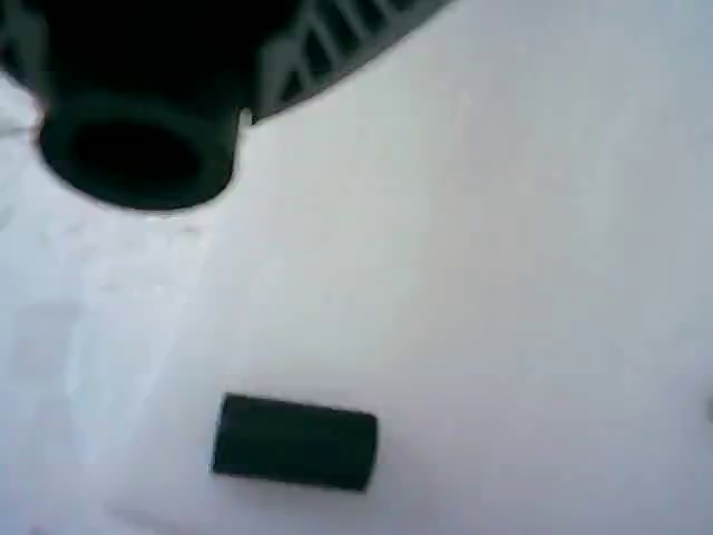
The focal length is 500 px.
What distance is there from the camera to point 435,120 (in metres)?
0.266

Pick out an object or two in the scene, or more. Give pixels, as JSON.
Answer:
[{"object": "held black sleeve", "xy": [135, 156]}]
